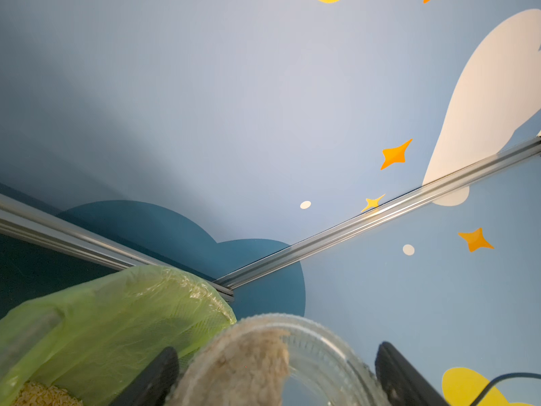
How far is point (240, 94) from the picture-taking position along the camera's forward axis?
276 mm

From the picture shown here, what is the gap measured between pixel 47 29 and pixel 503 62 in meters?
0.536

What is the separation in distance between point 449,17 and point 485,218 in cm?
42.7

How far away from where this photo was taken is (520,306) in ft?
1.343

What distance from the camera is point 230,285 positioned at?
0.599m

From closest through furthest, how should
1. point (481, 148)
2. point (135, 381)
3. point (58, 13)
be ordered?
point (135, 381) < point (58, 13) < point (481, 148)

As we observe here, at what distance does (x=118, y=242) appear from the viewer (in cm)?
41.3

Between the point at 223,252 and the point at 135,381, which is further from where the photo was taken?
the point at 223,252

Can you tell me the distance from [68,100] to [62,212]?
0.581ft

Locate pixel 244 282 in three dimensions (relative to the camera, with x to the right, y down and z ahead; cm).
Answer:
(-6.9, 19.8, 59.2)

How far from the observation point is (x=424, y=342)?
16.70 inches

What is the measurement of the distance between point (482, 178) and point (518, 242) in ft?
0.497

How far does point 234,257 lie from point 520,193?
66.9 cm

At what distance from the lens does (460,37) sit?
0.293 m

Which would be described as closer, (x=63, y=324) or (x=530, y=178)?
(x=63, y=324)

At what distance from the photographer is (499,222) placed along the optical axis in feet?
1.598

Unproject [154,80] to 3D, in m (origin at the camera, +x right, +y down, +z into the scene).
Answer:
(-0.118, -0.115, 0.242)

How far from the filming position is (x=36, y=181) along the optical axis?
0.290m

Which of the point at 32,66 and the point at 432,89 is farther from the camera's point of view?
the point at 432,89

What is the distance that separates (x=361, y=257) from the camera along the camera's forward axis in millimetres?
535

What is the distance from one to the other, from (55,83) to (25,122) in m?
0.059

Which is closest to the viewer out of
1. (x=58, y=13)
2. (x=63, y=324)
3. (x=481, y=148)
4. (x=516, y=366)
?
(x=63, y=324)

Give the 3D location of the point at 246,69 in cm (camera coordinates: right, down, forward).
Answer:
(-2.6, -13.4, 25.7)
